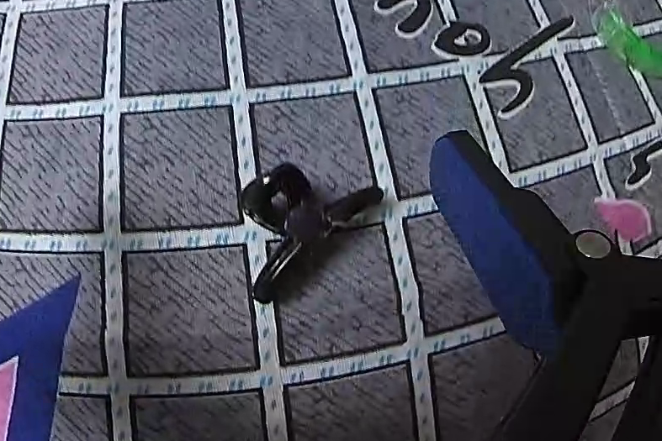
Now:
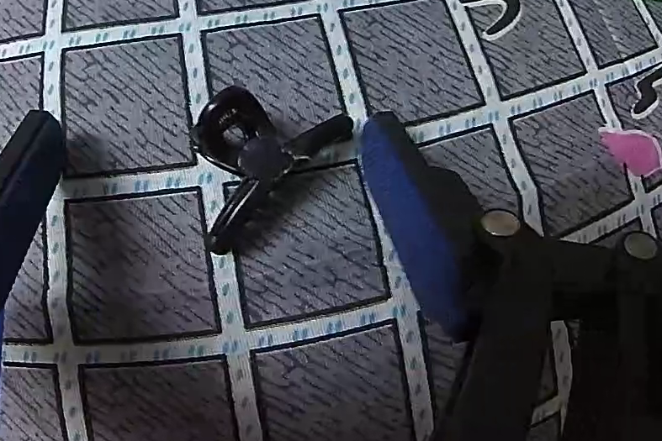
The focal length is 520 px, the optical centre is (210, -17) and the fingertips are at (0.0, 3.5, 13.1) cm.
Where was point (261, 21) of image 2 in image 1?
[303, 96]
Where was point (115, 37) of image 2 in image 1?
[171, 104]
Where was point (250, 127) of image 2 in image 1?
[295, 195]
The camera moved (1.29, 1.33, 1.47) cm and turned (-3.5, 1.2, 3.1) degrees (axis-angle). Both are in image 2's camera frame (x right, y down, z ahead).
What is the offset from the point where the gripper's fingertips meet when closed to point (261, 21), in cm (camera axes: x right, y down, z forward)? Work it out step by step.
In image 1: (303, 96)
Lens distortion: too large to triangulate
Depth by eye ≈ 14.4 cm
Right of the camera = (x − centre x) × depth / focal length = (261 − 210) × 14.4 / 520 = 1.4 cm
Down from the camera = (y − centre y) × depth / focal length = (21 − (-17)) × 14.4 / 520 = 1.1 cm
From the fingertips = (right, down, depth) − fingertips = (1.4, 1.1, 14.4) − (0.0, 3.5, 13.1) = (1.4, -2.4, 1.3) cm
Between the fingers? no
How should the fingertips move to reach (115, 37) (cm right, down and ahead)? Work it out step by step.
In image 1: (171, 104)
Lens distortion: small
With the camera's turn undone = (171, 104) rotated by (3.5, -1.2, -3.1) degrees = (166, 73)
Shift in x = 166 − 115 = 51 px
Pixels from centre = 166 − 210 = -44 px
Depth = (focal length × move right − pixels from centre × move ahead) / shift = (520 × 1.29 − (-44) × 1.47) / 51 = (670.8 − (-64.68)) / 51 = 735.48 / 51 = 14.4 cm
Right of the camera = (x − centre x) × depth / focal length = (115 − 210) × 14.4 / 520 = -2.6 cm
Down from the camera = (y − centre y) × depth / focal length = (37 − (-17)) × 14.4 / 520 = 1.5 cm
From the fingertips = (right, down, depth) − fingertips = (-2.6, 1.5, 14.4) − (0.0, 3.5, 13.1) = (-2.6, -2.0, 1.3) cm
Between the fingers? no
